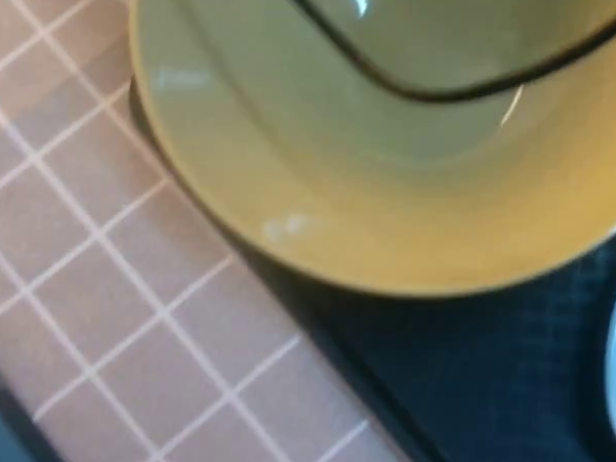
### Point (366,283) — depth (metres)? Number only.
0.340

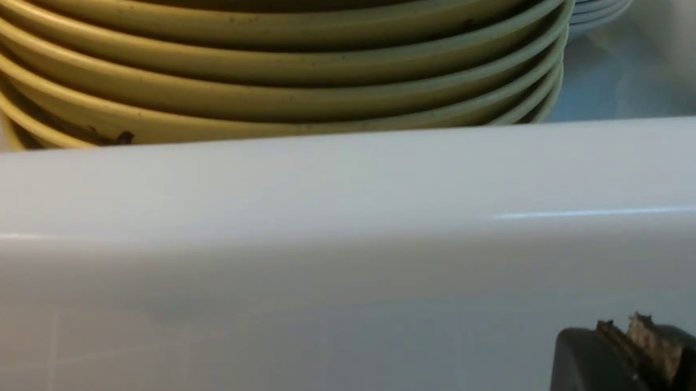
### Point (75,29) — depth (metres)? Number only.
0.182

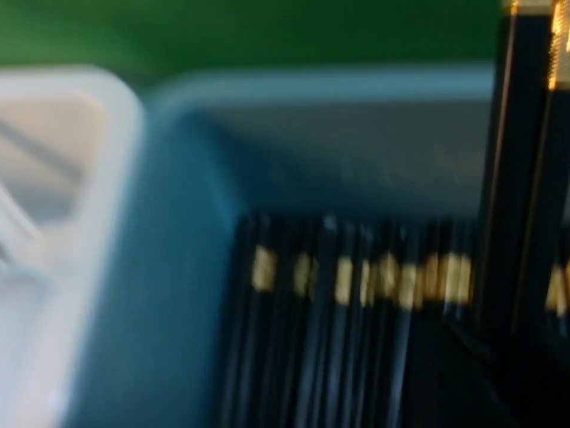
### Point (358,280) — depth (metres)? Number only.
0.236

